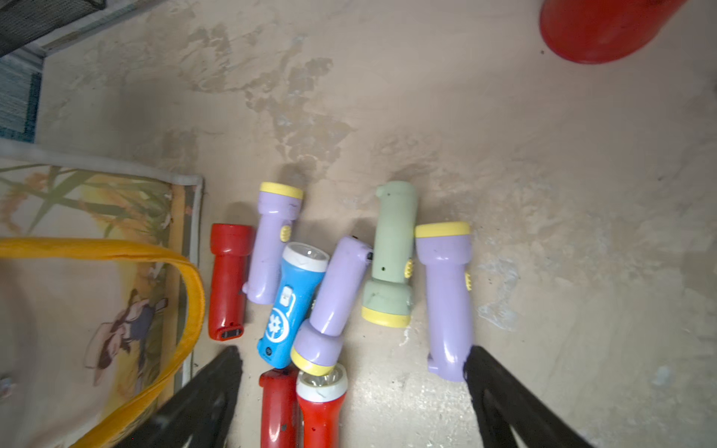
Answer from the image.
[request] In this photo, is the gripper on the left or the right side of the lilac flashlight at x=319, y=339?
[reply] Right.
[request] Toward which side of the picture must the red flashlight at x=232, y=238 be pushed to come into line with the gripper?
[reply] Right.
